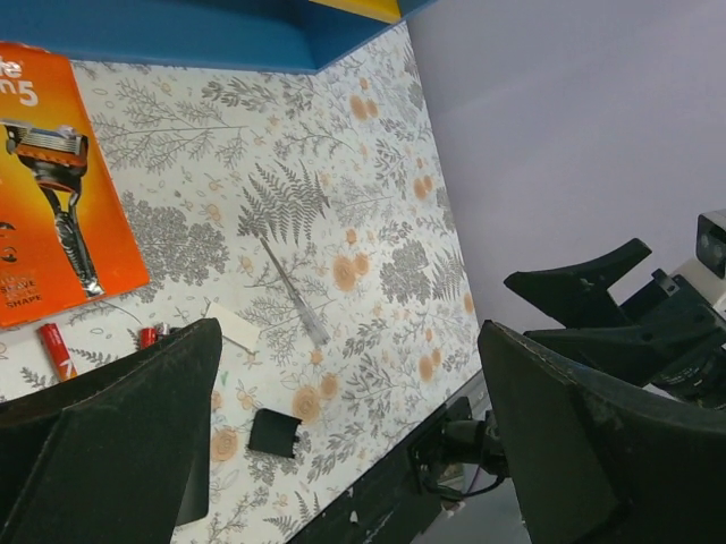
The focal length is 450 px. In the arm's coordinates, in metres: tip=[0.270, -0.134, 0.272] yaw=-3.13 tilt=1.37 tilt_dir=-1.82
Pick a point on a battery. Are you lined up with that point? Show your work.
Battery: pixel (51, 337)
Spot straight below the gripper: (56, 384)
Gap right in the image ≈ -0.013 m
Gap up in the image ≈ 0.028 m
Image right, in the arm's axes = (cos(yaw), sin(yaw)) = (cos(-3.13), sin(-3.13)) = (-1.000, -0.012)
Image up, in the arm's axes = (-sin(yaw), cos(yaw)) = (0.012, -1.000)
Move = gap right * image right + gap up * image up = -0.013 * (-1.000, -0.012) + 0.028 * (0.012, -1.000) = (0.013, -0.028) m
Target = tip + move = (0.270, -0.134) + (0.013, -0.028) = (0.283, -0.162) m
Distance to move = sqrt(0.013^2 + (-0.028)^2) = 0.031 m
Lined up (within 0.02 m)? 0.031 >= 0.02, so no
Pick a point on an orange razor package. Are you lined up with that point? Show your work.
Orange razor package: pixel (69, 252)
Spot straight below the gripper: (56, 384)
Gap right in the image ≈ -0.019 m, ignoring height (the point only appears right of the landing spot because of the viewpoint)
Gap up in the image ≈ 0.083 m
Image right, in the arm's axes = (cos(yaw), sin(yaw)) = (cos(-3.13), sin(-3.13)) = (-1.000, -0.012)
Image up, in the arm's axes = (-sin(yaw), cos(yaw)) = (0.012, -1.000)
Move = gap right * image right + gap up * image up = -0.019 * (-1.000, -0.012) + 0.083 * (0.012, -1.000) = (0.020, -0.083) m
Target = tip + move = (0.270, -0.134) + (0.020, -0.083) = (0.290, -0.217) m
Distance to move = sqrt(0.020^2 + (-0.083)^2) = 0.085 m
Lined up (within 0.02 m)? 0.085 >= 0.02, so no
